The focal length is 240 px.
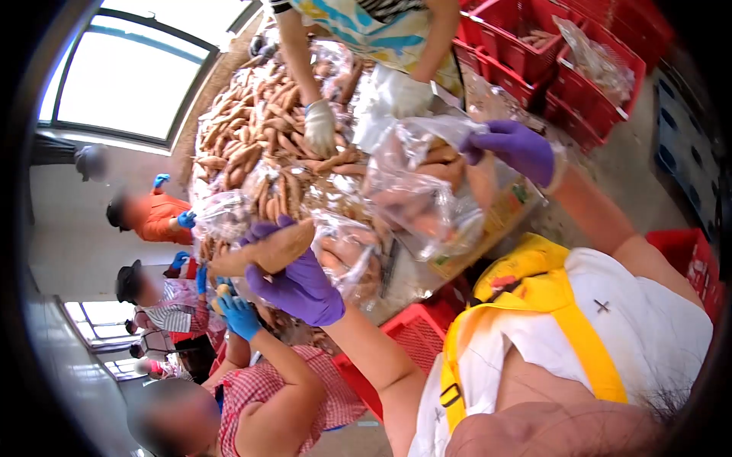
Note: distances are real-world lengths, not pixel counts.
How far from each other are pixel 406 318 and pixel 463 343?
42.7 centimetres

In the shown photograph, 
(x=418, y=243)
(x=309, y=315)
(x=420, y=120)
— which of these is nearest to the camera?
(x=309, y=315)

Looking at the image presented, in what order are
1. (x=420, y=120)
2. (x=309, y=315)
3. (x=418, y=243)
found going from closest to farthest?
(x=309, y=315) → (x=420, y=120) → (x=418, y=243)

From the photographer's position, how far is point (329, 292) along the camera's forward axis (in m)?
0.28

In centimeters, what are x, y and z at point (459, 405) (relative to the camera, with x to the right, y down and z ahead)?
(8.2, 18.1, 17.8)

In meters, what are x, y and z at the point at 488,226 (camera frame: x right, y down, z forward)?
(0.269, -0.006, 0.532)

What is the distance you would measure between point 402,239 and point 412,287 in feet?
0.64

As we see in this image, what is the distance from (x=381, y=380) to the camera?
323 millimetres

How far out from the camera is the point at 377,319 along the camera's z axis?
2.376ft

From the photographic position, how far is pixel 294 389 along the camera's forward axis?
47.7 cm

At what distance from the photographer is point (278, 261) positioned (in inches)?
9.55

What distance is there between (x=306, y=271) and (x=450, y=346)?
7.92 inches

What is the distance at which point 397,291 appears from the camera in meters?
0.69

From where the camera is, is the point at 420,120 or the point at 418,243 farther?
the point at 418,243

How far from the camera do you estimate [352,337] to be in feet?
0.99

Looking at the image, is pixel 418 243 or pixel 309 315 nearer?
pixel 309 315

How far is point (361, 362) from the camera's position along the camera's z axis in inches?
12.48

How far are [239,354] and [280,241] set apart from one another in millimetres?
709

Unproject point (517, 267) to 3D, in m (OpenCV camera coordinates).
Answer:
(0.254, 0.072, 0.372)

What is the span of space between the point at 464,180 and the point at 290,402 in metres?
0.69

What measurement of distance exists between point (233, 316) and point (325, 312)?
455 millimetres

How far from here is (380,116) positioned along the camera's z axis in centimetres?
71.6
